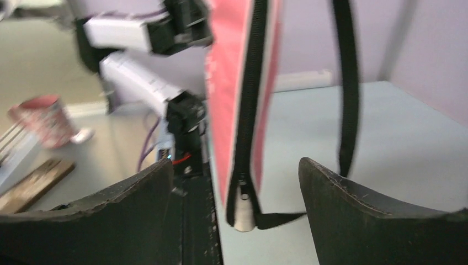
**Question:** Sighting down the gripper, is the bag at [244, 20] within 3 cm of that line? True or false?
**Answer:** False.

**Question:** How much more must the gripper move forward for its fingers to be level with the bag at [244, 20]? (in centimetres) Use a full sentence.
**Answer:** The remaining forward travel before the fingers are even with the bag at [244, 20] is 9.8 cm.

